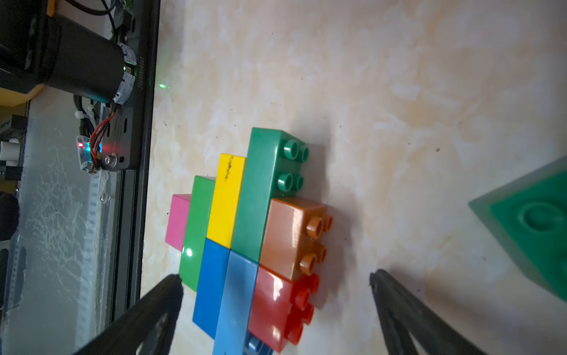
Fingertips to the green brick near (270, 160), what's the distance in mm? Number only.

56

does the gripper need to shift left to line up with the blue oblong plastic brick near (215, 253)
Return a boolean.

True

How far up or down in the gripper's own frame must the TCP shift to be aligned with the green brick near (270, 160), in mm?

49 up

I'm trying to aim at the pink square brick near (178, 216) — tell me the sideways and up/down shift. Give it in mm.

65 left, then 6 up

